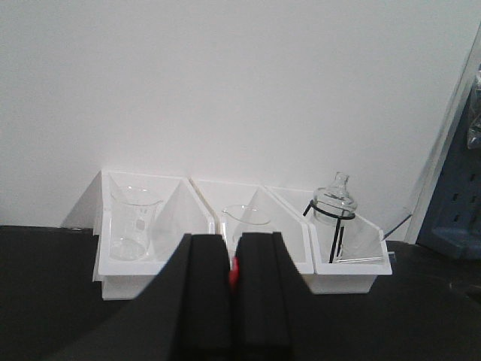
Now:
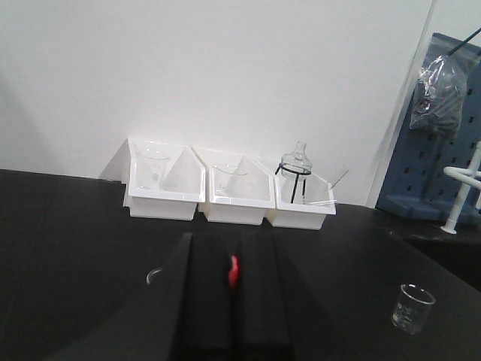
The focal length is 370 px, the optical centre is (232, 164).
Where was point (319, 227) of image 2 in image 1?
[367, 289]
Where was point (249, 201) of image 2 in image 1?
hidden
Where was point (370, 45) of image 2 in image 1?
[420, 41]
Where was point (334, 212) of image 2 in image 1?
[389, 271]
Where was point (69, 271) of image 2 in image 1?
out of view
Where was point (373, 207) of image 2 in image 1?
[413, 242]
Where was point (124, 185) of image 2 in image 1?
[96, 238]
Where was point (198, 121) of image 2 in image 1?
[198, 144]
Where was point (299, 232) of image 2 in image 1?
[343, 301]
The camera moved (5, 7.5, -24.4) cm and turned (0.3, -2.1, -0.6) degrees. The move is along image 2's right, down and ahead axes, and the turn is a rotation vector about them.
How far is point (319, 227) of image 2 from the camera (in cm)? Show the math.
Match in image 1: (367, 289)
Lens distortion: small
Without the rotation = (367, 289) rotated by (-0.3, 2.1, 0.6) degrees = (381, 294)
Disparity in y = 294 - 227 = 67 px
Pixels from centre = 294 - 164 = 130 px
Depth = (focal length · move down - pixels from centre · move ahead) / disparity = (370 · 7.5 - 130 · (-24.4)) / 67 = (2775 - (-3172)) / 67 = 5947 / 67 = 88.8 cm
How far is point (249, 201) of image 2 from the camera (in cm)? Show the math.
Match in image 1: hidden, so can't triangulate
Depth ≈ 79.1 cm
